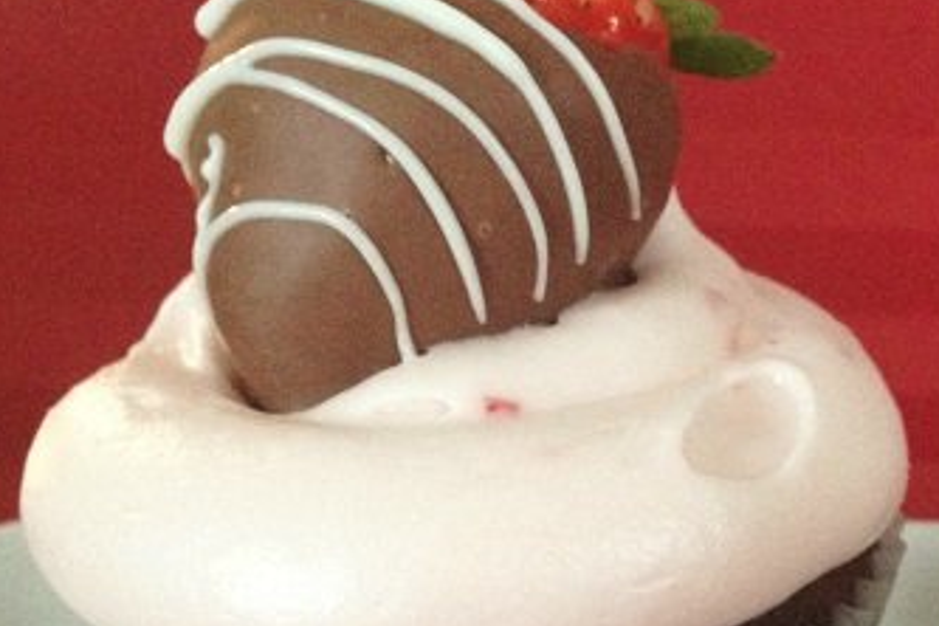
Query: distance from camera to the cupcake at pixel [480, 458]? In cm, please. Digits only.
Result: 22.6
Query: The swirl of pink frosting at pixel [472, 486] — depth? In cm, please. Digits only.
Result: 22.4
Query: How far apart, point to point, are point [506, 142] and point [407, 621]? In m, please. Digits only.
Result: 0.042
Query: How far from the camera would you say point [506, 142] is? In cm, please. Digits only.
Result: 22.9
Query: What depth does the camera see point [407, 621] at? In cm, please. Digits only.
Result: 22.2
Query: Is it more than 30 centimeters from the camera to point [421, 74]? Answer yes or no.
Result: no
